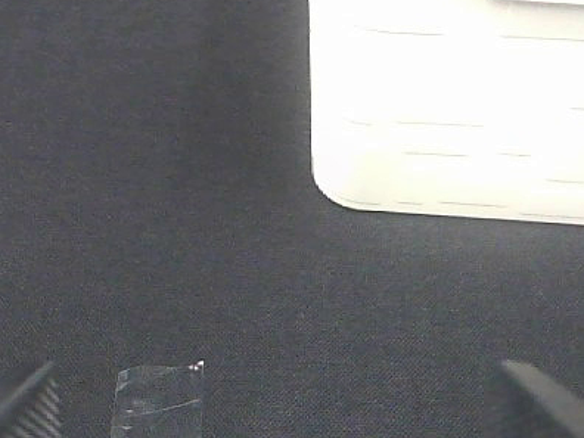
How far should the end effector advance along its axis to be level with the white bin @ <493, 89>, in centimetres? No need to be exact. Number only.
24
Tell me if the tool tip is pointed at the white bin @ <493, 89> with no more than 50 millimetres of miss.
No
